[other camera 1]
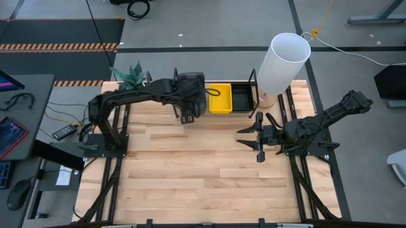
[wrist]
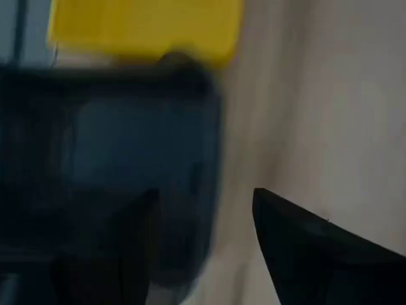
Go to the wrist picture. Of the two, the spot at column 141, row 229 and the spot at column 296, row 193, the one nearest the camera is the spot at column 141, row 229.
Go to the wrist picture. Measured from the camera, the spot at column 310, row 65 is 10.7 inches away.
